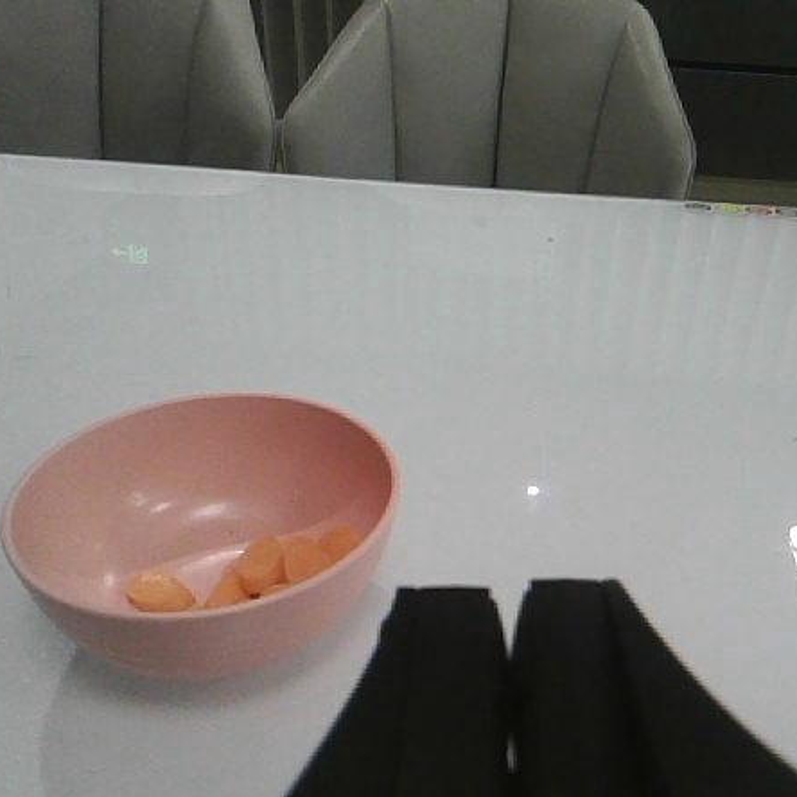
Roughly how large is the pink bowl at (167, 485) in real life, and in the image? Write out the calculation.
True size ≈ 12.4 cm
Edges: (2, 536), (386, 536)
Size in pixels = 386 - 2 = 384 px
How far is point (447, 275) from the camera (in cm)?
66.3
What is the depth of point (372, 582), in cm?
37.0
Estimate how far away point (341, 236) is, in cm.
72.2
